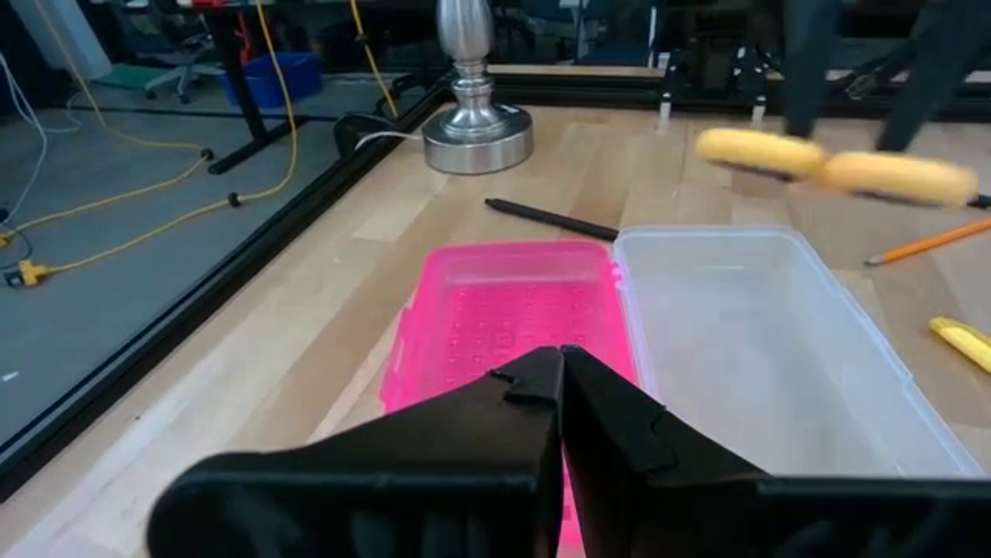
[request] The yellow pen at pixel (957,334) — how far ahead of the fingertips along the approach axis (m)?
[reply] 0.184
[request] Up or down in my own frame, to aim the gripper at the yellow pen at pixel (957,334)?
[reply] down
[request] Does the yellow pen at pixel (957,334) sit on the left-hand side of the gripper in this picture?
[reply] no
